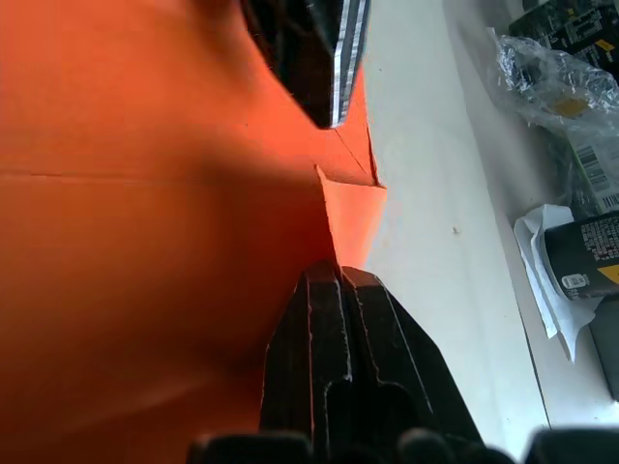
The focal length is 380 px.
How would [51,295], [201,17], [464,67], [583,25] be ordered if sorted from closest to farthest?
1. [51,295]
2. [201,17]
3. [464,67]
4. [583,25]

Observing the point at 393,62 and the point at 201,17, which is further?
the point at 393,62

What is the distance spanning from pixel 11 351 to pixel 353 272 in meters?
0.070

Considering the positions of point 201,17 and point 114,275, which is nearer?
point 114,275

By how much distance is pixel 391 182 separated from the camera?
0.154 metres

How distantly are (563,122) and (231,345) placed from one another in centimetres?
35.7

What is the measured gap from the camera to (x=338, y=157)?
13.3 centimetres

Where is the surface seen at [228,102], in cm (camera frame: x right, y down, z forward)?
(-2.3, -3.5, 10.5)

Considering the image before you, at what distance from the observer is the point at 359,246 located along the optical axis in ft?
0.398

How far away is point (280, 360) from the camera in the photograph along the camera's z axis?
0.064m

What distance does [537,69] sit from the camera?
310 mm

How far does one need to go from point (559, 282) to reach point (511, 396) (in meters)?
0.130

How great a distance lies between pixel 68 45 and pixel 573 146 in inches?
17.11

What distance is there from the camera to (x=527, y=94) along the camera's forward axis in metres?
0.314

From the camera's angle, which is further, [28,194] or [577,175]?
[577,175]

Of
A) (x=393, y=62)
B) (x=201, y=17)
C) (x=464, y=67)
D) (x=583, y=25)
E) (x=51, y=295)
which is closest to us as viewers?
(x=51, y=295)

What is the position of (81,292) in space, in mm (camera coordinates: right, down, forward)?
(-43, 12, 71)

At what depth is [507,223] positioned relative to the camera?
0.242 m

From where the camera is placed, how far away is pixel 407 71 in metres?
0.201

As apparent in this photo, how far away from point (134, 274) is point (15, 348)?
0.023 meters

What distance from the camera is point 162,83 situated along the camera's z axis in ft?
0.304

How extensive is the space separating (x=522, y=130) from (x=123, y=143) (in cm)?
36.2

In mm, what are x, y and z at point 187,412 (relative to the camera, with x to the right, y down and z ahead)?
(-25, 37, 77)
